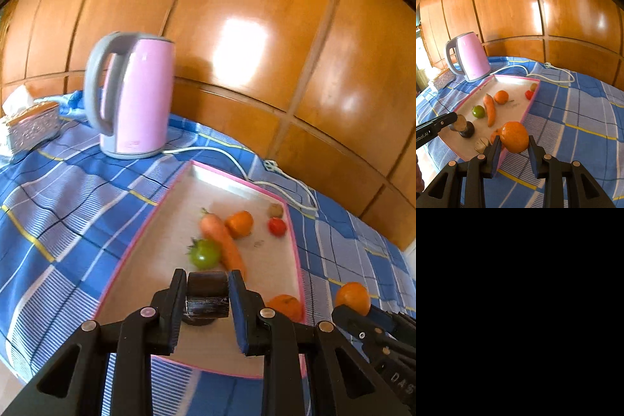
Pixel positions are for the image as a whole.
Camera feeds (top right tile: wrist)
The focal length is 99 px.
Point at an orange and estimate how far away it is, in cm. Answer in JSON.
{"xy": [514, 136], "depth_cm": 10.0}
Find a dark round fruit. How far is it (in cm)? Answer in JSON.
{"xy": [468, 130], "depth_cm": 20.1}
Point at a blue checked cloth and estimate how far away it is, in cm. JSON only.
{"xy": [588, 120], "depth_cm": 20.1}
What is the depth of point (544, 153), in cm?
8.2
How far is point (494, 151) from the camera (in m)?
0.085
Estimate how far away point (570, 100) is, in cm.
25.8
